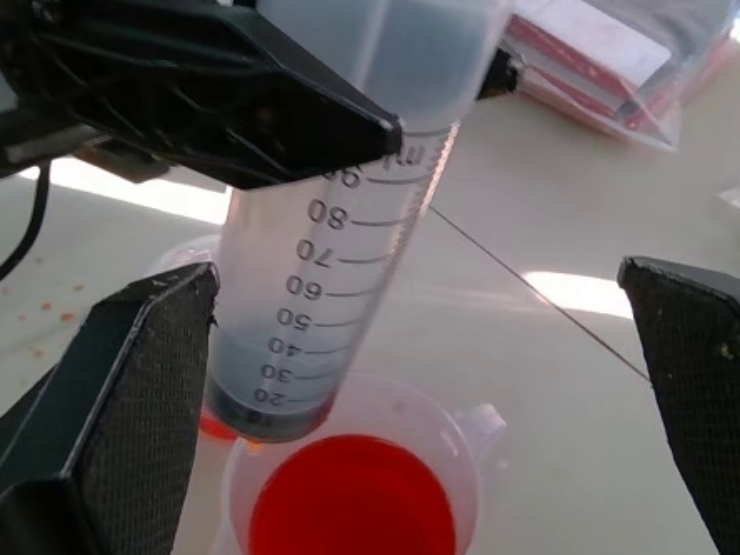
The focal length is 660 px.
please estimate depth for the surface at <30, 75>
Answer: 12.4 centimeters
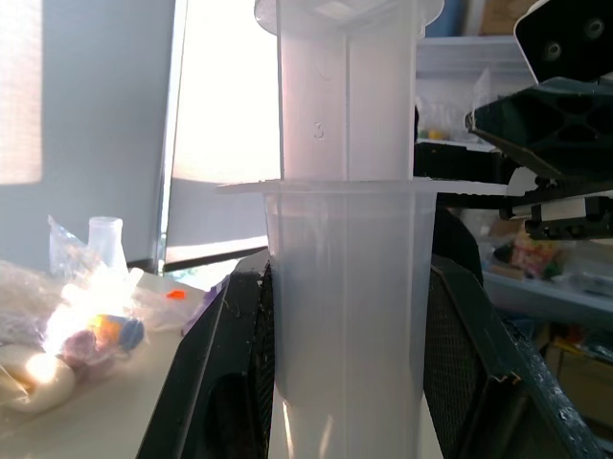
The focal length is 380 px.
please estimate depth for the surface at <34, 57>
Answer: 73.9 centimeters
